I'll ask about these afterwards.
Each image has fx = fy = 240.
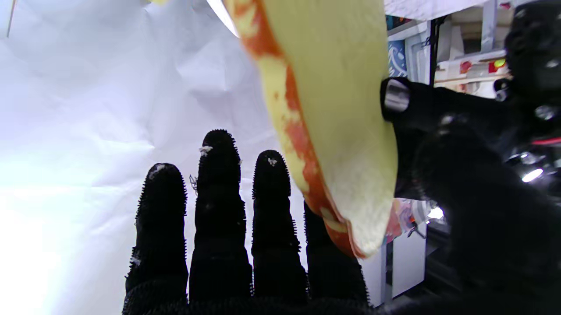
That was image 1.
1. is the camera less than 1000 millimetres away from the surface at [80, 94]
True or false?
true
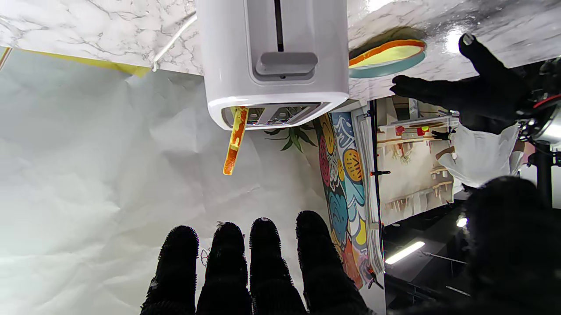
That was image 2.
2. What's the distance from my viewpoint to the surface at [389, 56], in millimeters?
Close to 486 millimetres.
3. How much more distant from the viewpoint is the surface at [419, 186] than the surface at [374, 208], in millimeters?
1744 millimetres behind.
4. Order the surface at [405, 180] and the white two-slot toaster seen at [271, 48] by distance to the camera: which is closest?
The closer one is the white two-slot toaster seen at [271, 48].
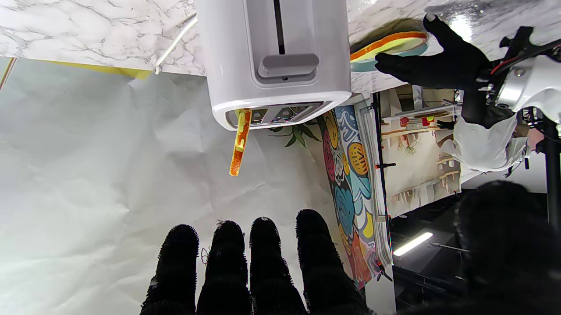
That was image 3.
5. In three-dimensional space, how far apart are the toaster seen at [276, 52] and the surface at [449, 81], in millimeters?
It comes to 366 millimetres.
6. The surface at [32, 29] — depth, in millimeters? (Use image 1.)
It's 526 millimetres away.
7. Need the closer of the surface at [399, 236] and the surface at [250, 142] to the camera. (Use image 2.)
It looks like the surface at [250, 142] is nearer.
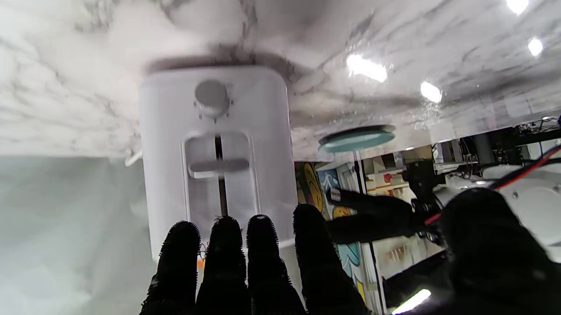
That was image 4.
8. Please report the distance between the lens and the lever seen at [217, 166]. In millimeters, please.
About 188 millimetres from the camera.
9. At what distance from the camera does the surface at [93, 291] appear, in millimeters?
About 669 millimetres.
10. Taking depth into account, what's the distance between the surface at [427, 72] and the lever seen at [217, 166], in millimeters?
~279 millimetres
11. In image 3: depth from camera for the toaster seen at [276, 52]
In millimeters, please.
Roughly 190 millimetres.
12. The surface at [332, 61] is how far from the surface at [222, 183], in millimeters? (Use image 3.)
Just about 765 millimetres.
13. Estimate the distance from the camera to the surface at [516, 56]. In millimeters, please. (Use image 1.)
The depth is 155 millimetres.
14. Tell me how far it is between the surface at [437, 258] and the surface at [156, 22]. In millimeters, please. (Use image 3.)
It comes to 4967 millimetres.
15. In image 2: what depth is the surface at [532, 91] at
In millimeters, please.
I'd say 327 millimetres.
